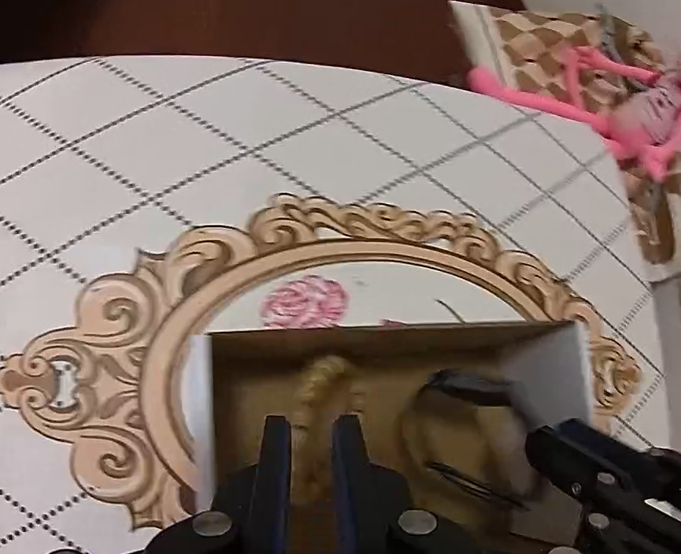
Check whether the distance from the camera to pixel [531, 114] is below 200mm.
no
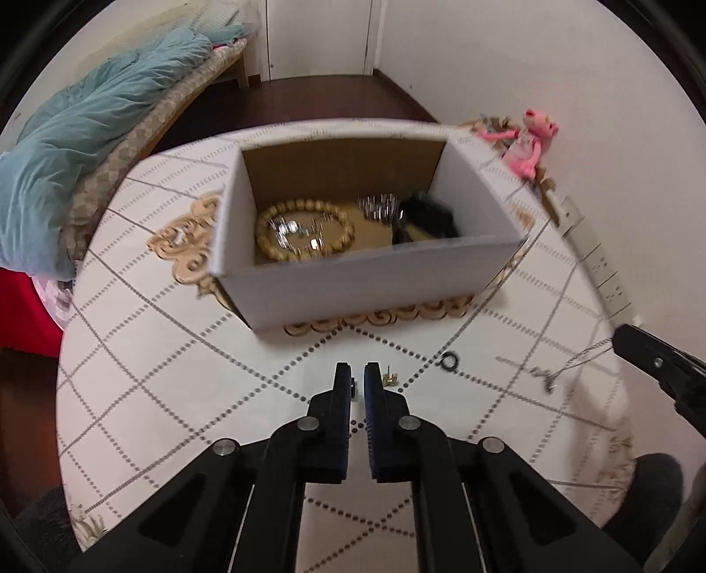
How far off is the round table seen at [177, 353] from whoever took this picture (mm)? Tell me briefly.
I'd estimate 162mm.
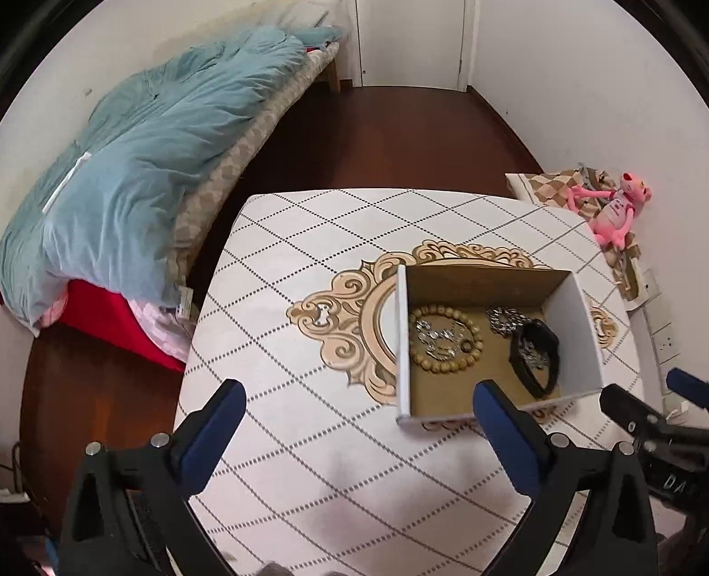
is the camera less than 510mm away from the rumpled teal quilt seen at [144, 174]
yes
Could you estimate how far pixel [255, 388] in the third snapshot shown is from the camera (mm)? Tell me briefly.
It's about 246mm away.
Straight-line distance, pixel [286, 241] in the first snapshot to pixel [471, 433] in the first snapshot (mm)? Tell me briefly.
149mm or so.
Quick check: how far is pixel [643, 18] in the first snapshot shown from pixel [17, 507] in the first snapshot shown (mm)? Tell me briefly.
Roughly 1107mm.
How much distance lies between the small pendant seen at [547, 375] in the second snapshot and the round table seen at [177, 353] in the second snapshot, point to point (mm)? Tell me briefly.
Straight line: 287mm.
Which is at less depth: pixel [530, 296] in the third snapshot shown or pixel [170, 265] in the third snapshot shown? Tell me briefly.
Pixel [530, 296] in the third snapshot shown is closer.
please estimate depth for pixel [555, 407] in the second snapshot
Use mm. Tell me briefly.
161mm or so.
